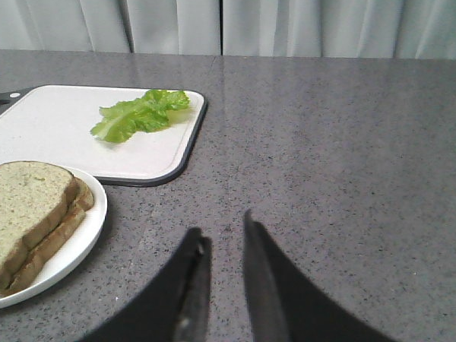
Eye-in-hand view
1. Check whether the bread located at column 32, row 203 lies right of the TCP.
No
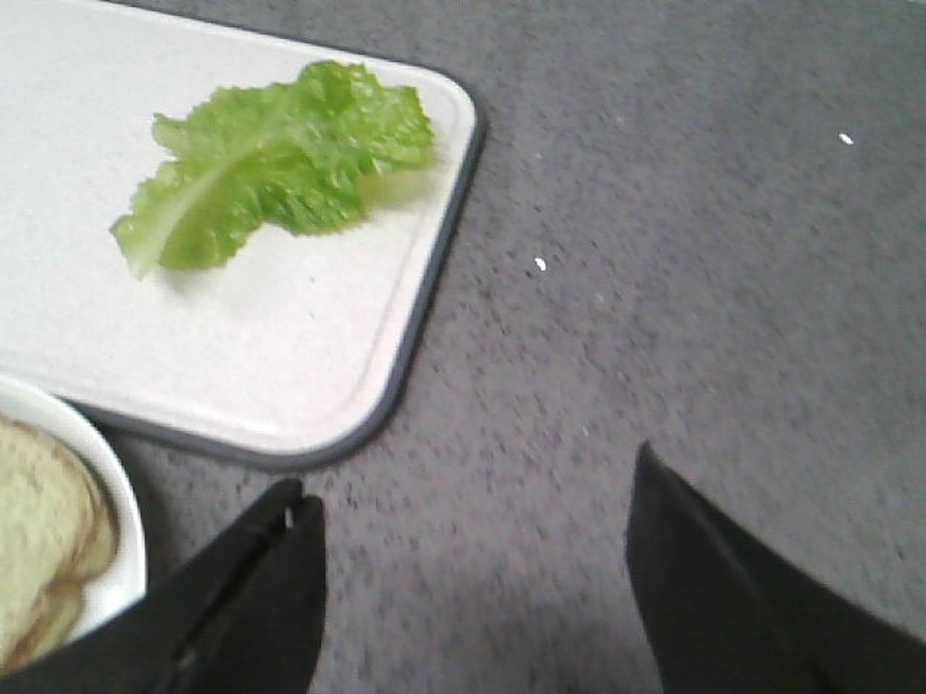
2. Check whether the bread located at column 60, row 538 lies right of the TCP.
No
